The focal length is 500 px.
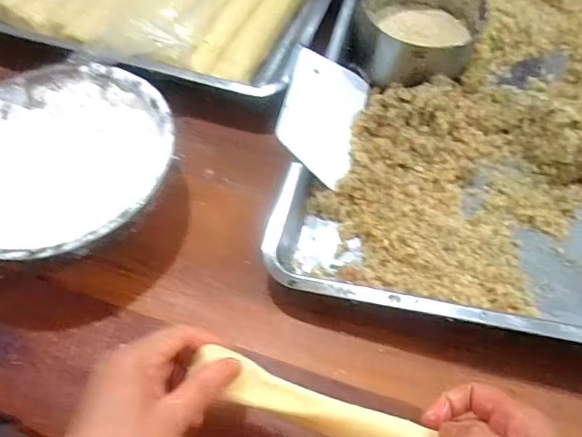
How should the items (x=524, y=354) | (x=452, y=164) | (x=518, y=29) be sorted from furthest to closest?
(x=518, y=29) > (x=452, y=164) > (x=524, y=354)

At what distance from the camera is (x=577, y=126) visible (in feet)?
1.612

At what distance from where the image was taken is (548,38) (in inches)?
24.62

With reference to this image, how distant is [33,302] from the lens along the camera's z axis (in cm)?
51.2

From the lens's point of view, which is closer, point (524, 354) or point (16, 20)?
point (524, 354)

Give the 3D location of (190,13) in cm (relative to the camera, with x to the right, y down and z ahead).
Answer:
(-12.3, -25.2, 60.9)

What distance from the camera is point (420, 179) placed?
0.504m

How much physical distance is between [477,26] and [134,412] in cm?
52.0

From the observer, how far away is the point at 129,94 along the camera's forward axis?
511 mm

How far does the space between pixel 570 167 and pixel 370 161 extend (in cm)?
19.5

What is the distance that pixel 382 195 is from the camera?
1.638ft

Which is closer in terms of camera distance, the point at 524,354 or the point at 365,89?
the point at 524,354

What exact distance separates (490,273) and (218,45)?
0.397 metres

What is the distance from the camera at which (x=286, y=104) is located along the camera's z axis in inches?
19.19

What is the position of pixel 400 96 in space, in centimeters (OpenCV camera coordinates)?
(12.0, -13.3, 54.3)

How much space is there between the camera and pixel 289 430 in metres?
0.384

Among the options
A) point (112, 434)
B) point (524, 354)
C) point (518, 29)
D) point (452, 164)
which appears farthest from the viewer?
point (518, 29)

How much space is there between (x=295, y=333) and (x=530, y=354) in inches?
7.91

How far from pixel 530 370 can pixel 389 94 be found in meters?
0.310

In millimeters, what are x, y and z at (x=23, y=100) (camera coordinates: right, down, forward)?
(-281, -124, 521)

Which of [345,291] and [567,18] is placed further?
[567,18]

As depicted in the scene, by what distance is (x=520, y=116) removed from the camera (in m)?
0.527

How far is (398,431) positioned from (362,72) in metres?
0.416
